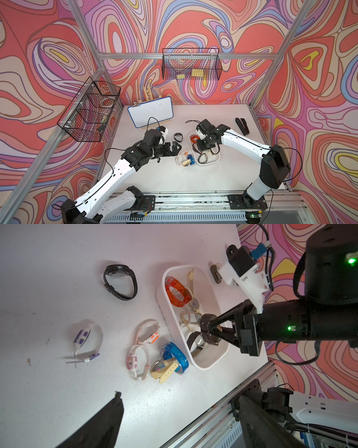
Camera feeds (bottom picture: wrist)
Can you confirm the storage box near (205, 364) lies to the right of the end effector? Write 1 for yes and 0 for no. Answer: 1
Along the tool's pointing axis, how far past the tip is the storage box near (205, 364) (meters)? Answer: 0.204 m
